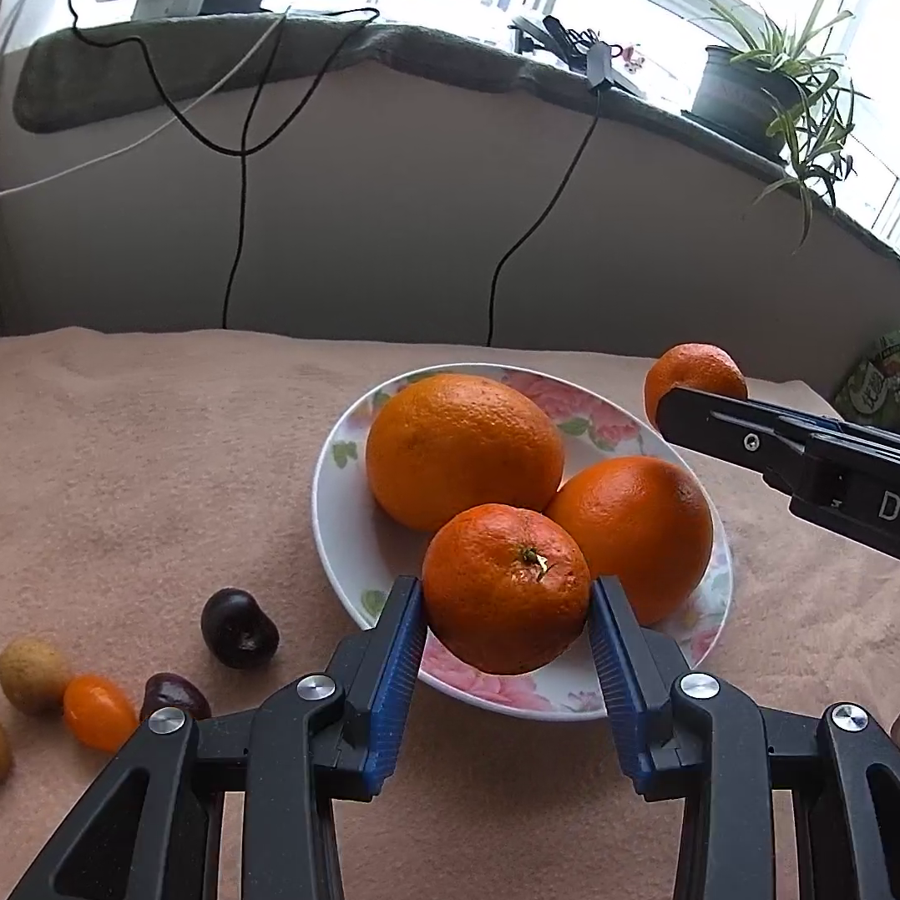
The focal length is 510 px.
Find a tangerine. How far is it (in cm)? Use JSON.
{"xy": [506, 582], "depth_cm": 10.3}
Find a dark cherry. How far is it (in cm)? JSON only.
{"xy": [241, 634], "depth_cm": 13.9}
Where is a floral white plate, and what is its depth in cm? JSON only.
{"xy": [366, 548], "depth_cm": 17.6}
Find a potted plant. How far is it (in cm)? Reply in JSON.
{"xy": [802, 92], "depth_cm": 32.9}
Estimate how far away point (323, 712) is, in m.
0.071
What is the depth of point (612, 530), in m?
0.165
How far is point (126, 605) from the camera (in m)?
0.145
